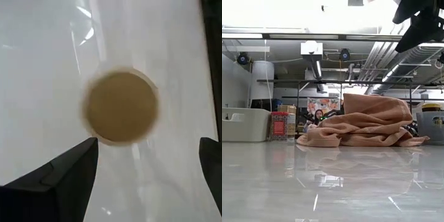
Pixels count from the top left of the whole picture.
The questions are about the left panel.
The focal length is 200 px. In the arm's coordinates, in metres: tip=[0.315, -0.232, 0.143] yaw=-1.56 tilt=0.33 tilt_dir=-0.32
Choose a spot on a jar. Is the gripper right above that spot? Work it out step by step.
Jar: at (121, 107)
Spot straight below the gripper: (140, 136)
Offset right in the picture ~ -0.014 m
Offset up in the picture ~ 0.022 m
Picture right, in the arm's axes = (cos(yaw), sin(yaw)) = (cos(-1.56), sin(-1.56)) = (0.011, -1.000)
Picture up, in the arm's axes = (-sin(yaw), cos(yaw)) = (1.000, 0.011)
Move = offset right * picture right + offset up * picture up = -0.014 * (0.011, -1.000) + 0.022 * (1.000, 0.011) = (0.022, 0.014) m
Target = tip + move = (0.315, -0.232) + (0.022, 0.014) = (0.337, -0.218) m
Length of the move = sqrt(0.022**2 + 0.014**2) = 0.026 m
Lined up (within 0.02 m)? 0.026 >= 0.02, so no
